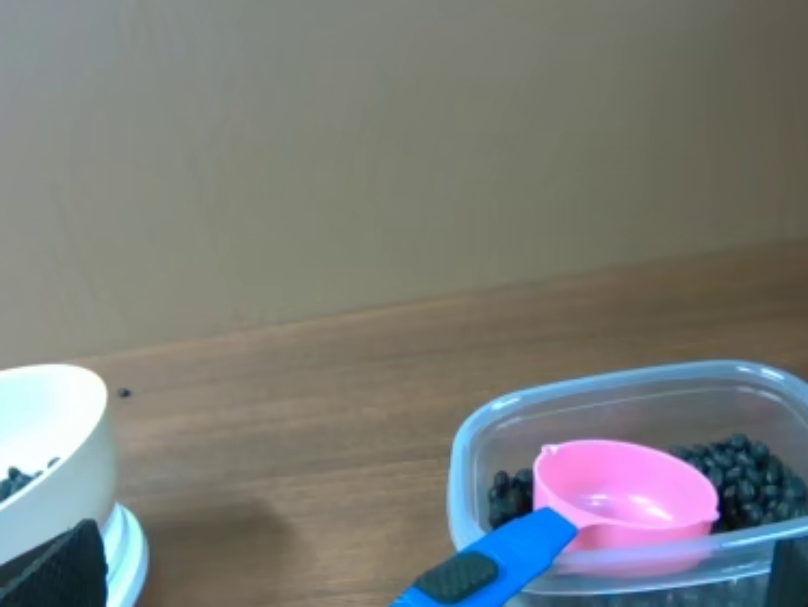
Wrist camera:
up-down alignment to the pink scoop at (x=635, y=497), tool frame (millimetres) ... down: 128
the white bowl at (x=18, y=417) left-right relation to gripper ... left
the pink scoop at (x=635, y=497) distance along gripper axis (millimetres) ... 171
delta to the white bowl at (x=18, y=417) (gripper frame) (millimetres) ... left: 249 / down: 151 / forward: 266
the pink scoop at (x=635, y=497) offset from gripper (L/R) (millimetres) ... right: 80
